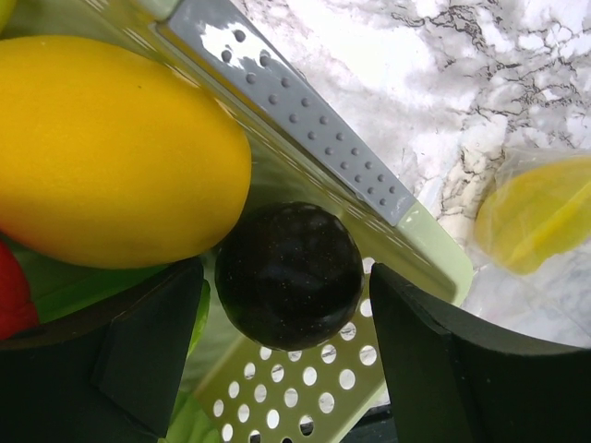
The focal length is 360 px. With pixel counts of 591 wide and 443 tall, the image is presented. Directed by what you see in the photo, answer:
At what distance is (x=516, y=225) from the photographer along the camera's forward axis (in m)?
0.229

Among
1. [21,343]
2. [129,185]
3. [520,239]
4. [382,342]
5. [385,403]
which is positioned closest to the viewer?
[21,343]

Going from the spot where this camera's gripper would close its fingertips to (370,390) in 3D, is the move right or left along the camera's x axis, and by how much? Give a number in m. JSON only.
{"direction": "right", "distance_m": 0.037}

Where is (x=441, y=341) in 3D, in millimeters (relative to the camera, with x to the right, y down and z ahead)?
(29, 24, 73)

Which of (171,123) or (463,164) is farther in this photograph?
(463,164)

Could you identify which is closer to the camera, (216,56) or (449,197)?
(216,56)

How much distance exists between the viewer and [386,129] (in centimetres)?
19.6

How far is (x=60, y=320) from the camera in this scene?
84 mm

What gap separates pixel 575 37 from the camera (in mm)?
227

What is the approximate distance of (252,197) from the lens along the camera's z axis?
17.5cm

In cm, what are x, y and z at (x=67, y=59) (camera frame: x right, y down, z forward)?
(-5.1, -3.7, 7.9)

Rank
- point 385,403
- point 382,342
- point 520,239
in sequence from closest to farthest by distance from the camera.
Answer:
1. point 382,342
2. point 520,239
3. point 385,403

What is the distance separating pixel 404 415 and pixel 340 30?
15.2 centimetres

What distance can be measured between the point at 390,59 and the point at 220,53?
0.445 ft

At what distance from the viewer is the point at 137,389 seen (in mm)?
93

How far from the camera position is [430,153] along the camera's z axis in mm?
219

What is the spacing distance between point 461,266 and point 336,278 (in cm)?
4.8

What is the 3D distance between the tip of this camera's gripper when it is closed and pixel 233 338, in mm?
79

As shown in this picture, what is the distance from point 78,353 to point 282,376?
13.3 cm

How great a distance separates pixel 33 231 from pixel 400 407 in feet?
0.359

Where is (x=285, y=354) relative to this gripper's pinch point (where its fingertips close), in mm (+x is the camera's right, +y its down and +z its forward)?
(0, 48, 38)

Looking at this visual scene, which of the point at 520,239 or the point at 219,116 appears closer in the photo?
the point at 219,116

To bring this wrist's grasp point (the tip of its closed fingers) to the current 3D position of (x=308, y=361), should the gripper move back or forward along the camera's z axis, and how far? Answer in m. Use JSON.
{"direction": "forward", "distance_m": 0.028}

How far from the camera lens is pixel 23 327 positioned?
0.087 meters

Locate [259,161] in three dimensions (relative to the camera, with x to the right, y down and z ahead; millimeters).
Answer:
(-18, -30, 167)

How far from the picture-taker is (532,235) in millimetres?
226

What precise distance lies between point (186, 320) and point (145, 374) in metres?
0.034
